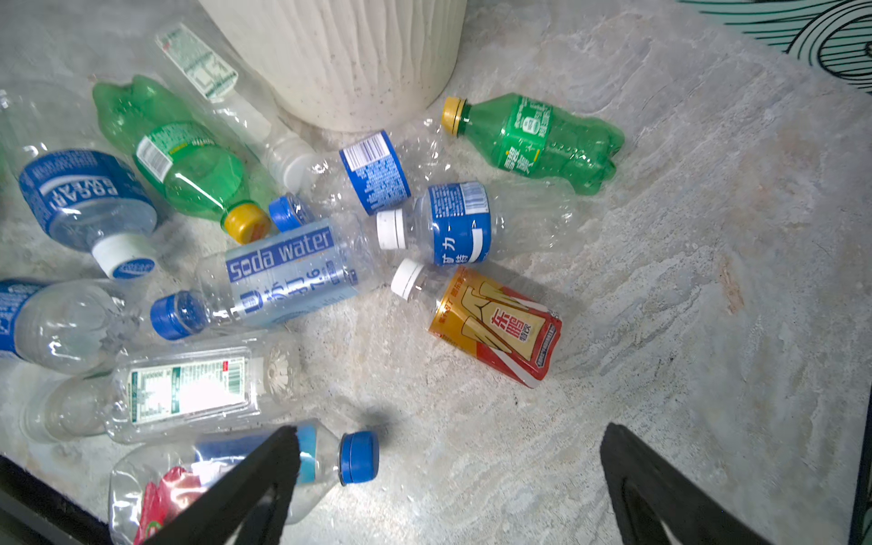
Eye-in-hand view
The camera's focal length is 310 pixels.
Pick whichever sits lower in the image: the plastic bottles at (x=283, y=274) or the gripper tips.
The gripper tips
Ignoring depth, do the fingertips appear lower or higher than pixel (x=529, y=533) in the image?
Higher
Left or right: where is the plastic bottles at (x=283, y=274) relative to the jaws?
Left
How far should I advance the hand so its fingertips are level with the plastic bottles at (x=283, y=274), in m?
0.13 m
